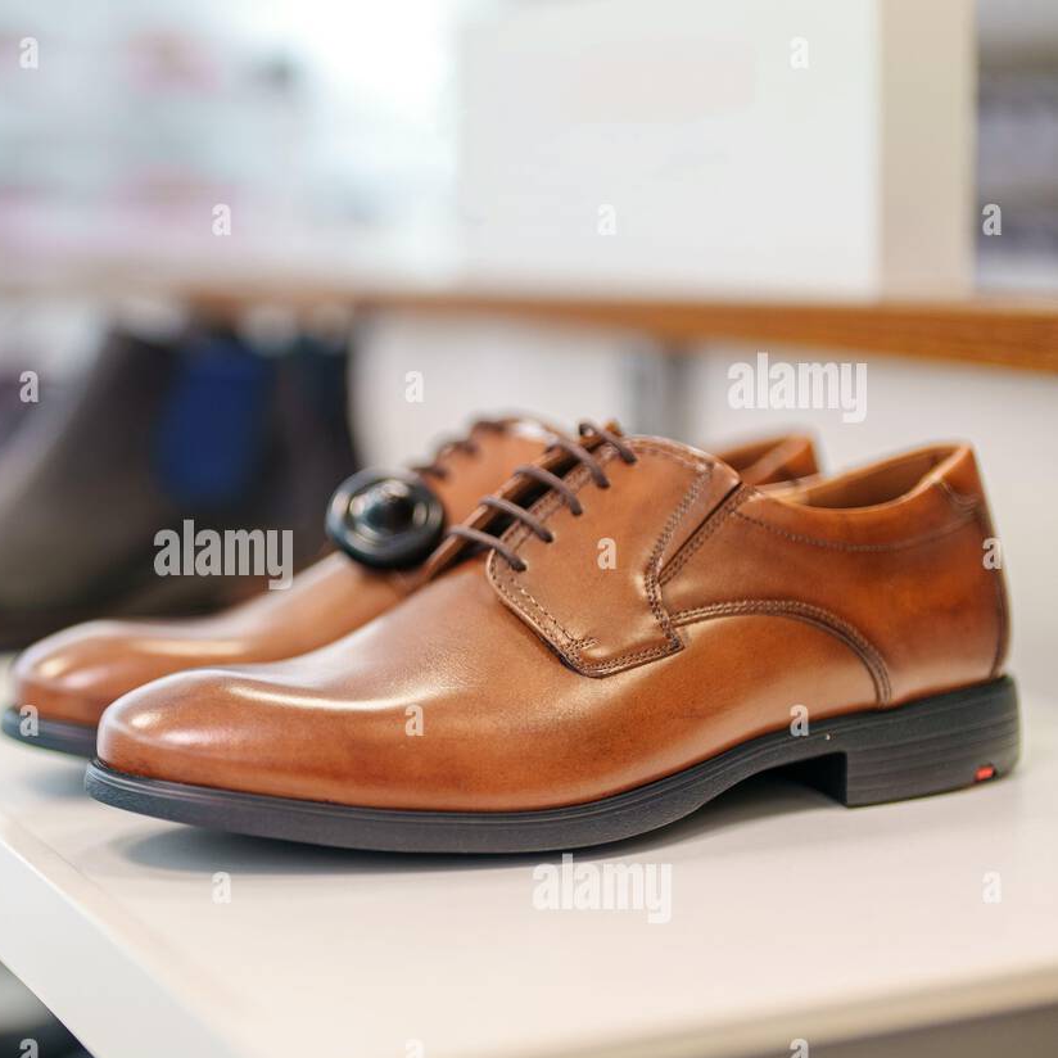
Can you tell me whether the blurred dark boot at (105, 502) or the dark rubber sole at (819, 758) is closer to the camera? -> The dark rubber sole
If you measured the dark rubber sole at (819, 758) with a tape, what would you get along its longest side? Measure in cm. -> 28.2 centimeters
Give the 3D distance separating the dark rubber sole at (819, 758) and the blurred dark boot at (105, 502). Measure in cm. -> 42.3 centimeters
